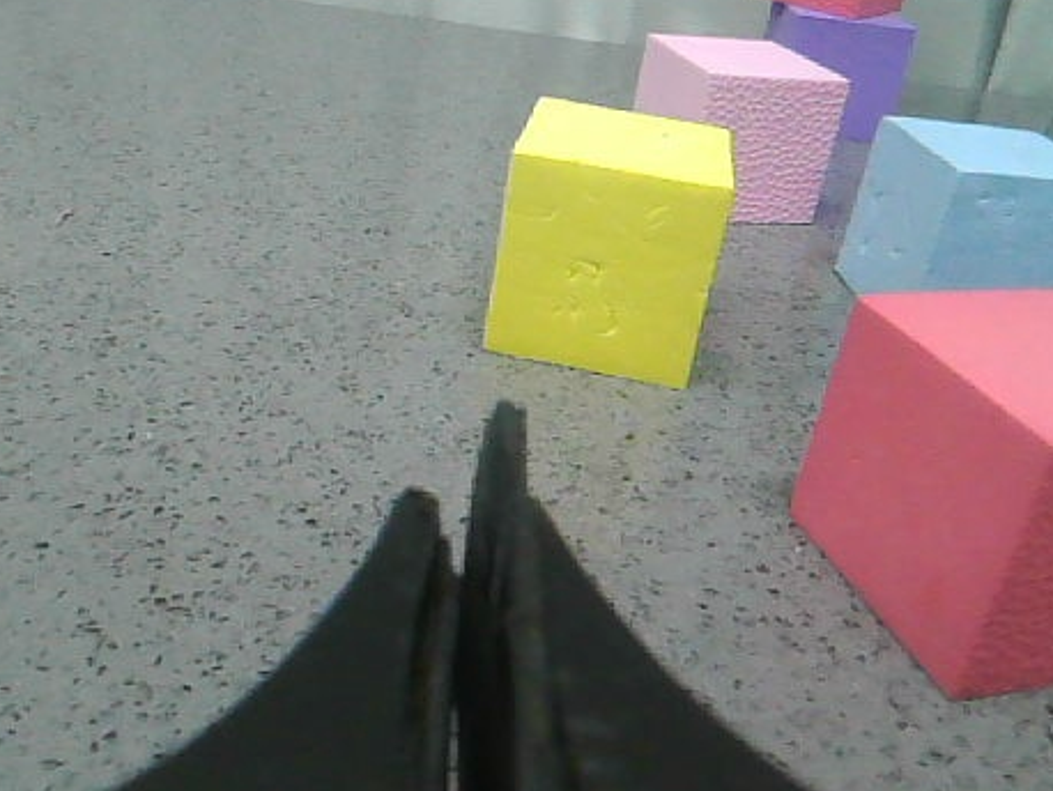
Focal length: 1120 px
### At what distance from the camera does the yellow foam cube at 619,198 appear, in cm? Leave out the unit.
30.0

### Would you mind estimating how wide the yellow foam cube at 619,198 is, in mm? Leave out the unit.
58

